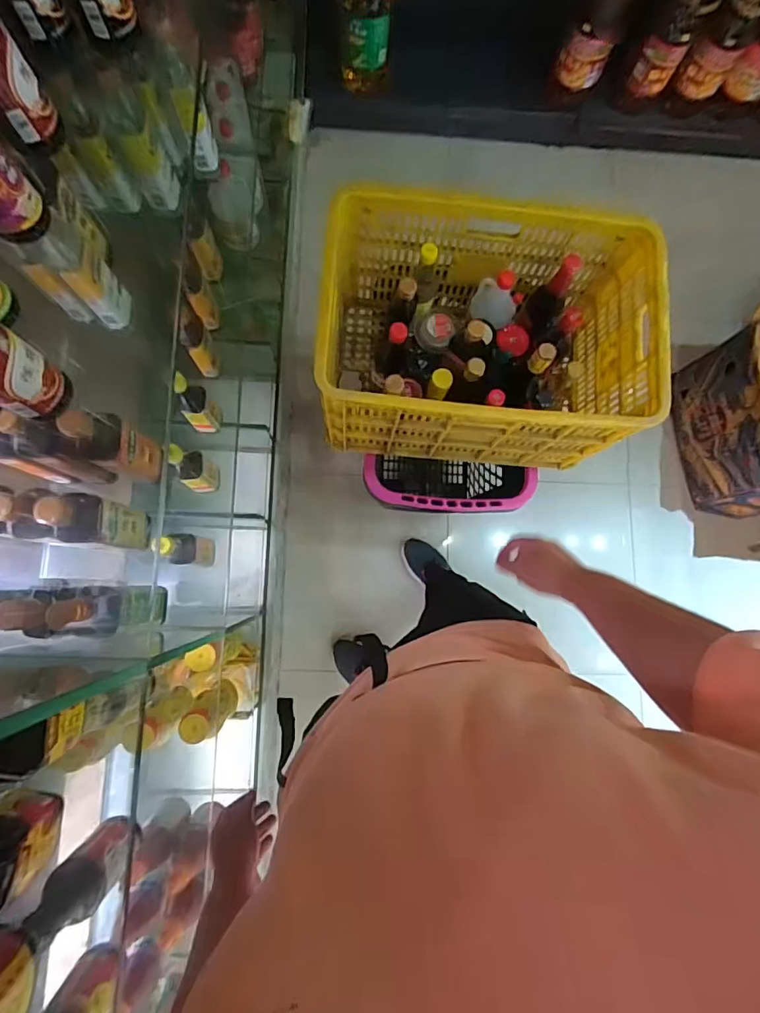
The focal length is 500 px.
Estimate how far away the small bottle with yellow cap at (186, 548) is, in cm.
91.0
